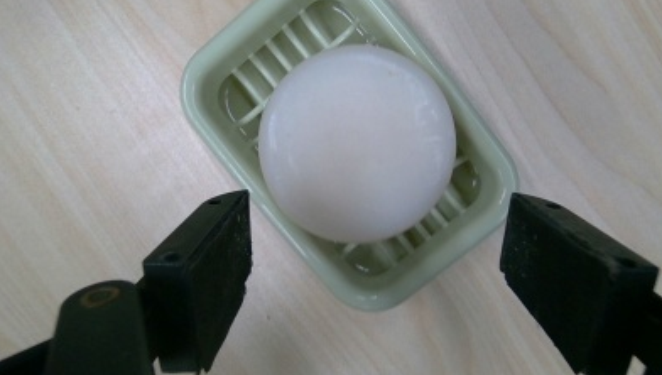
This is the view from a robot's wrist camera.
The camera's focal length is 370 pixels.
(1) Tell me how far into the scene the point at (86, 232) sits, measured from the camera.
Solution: About 7.0 inches
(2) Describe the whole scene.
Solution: A light wood-grain surface fills the background, with a pale green slatted dish set at an angle on it. A glossy, round white object sits in the dish. Two black gripper fingers reach in from the lower left and lower right.
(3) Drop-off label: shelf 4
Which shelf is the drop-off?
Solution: The drop-off is shelf 4.
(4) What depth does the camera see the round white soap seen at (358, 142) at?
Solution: About 4.5 inches
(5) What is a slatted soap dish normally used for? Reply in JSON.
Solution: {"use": "holding a bar of soap and letting water drain away"}
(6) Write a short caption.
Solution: A smooth, round white object rests in a pale green slatted dish between two black gripper fingers.
